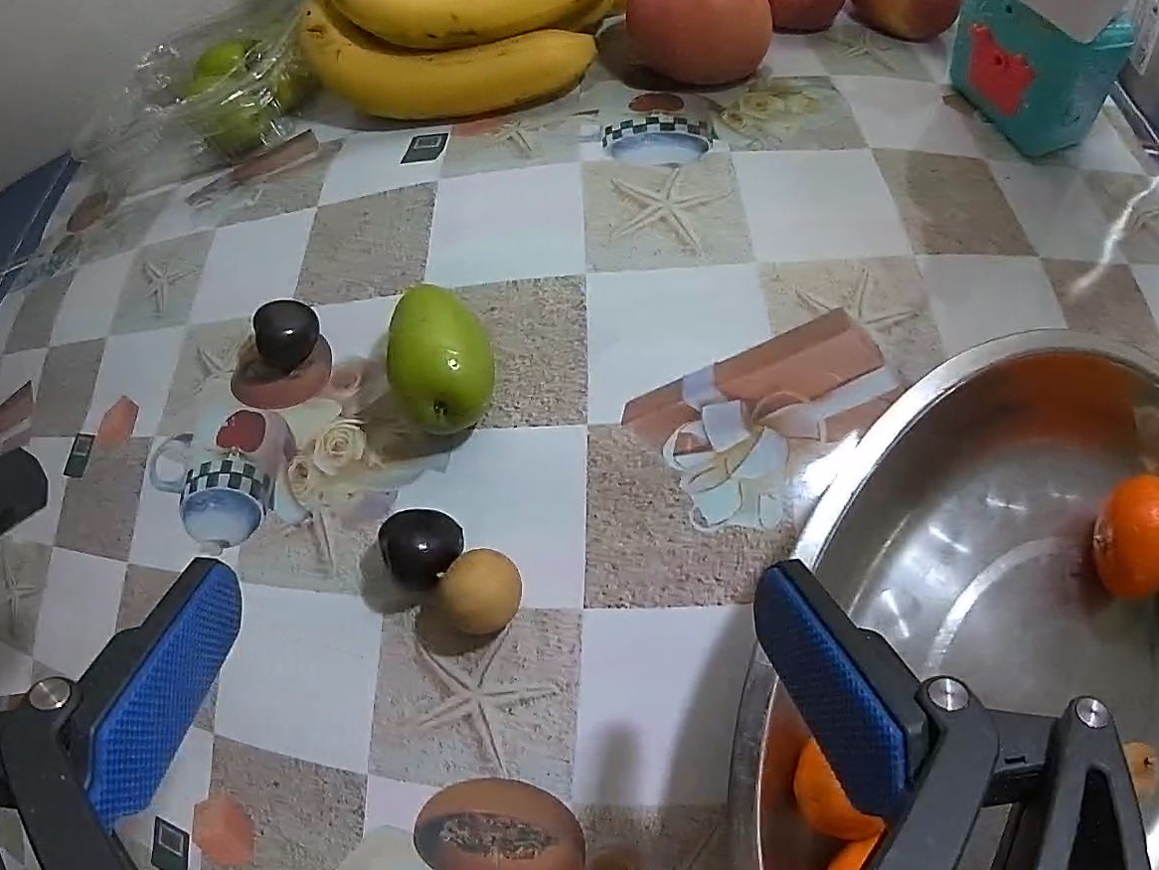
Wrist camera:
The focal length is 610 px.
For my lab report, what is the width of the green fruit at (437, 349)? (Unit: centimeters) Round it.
4 cm
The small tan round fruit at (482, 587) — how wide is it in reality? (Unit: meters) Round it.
0.02 m
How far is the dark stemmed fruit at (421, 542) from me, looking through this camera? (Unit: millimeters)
178 mm
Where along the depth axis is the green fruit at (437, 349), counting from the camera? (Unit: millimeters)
194 mm
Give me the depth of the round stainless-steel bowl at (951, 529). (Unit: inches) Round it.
6 in
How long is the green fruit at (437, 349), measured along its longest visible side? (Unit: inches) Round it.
2 in
